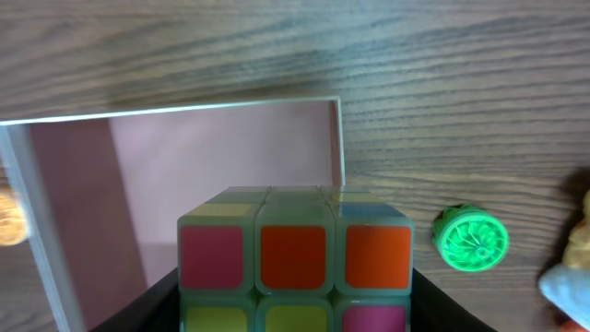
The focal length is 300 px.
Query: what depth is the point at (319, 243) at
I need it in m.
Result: That's 0.068 m.
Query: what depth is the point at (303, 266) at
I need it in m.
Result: That's 0.068 m.
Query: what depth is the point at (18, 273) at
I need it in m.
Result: That's 0.302 m.
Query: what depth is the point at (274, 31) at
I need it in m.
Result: That's 0.227 m.
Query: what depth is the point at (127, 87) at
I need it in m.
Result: That's 0.246 m.
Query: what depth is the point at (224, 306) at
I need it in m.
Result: That's 0.069 m.
